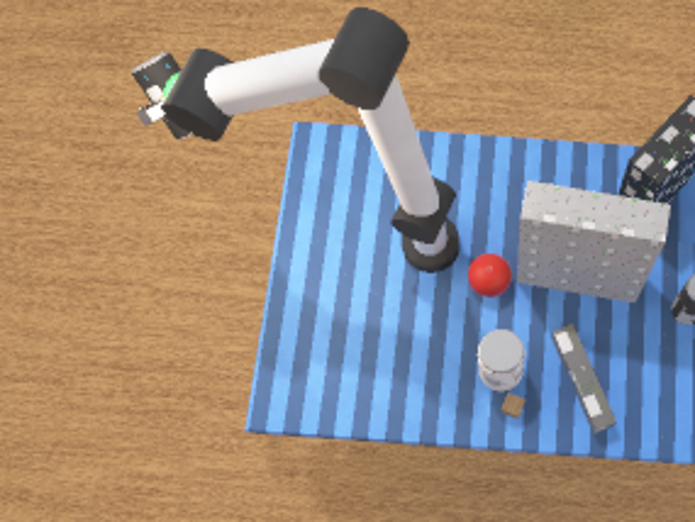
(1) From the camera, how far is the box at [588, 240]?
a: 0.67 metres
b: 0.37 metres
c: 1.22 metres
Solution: c
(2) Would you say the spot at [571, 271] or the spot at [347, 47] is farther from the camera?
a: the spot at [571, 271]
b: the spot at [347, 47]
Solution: a
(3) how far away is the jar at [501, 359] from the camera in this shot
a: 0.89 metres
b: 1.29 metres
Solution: b
